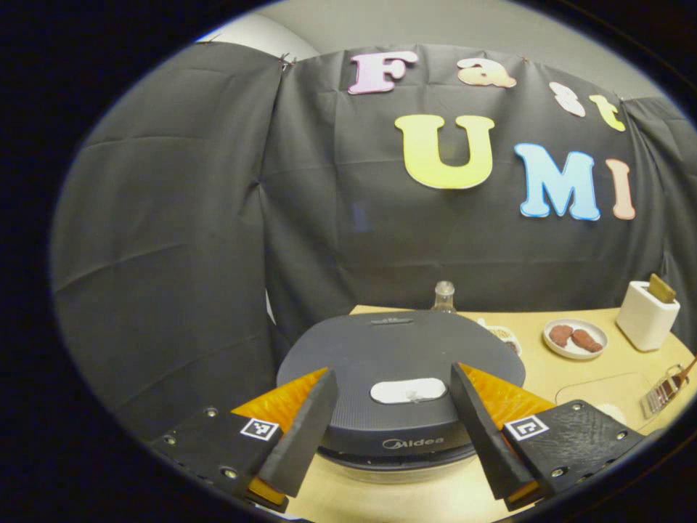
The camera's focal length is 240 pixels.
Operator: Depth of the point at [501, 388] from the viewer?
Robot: Roughly 8.7 centimeters
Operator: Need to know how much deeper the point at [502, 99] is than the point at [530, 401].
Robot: Roughly 43.2 centimeters
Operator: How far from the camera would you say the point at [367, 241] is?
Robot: Roughly 77.4 centimeters
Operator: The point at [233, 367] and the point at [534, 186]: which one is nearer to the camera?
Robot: The point at [534, 186]
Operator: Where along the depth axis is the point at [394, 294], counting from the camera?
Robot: Roughly 79.6 centimeters
